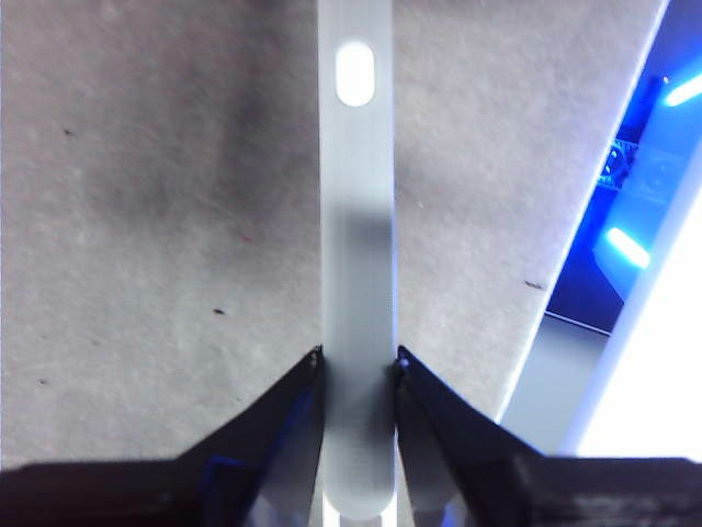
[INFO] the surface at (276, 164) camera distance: 24.0 cm
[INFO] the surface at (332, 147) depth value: 10.9 cm
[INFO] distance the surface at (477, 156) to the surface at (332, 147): 12.8 cm
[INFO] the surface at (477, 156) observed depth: 22.1 cm
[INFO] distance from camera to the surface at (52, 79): 25.4 cm
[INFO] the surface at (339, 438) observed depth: 11.7 cm
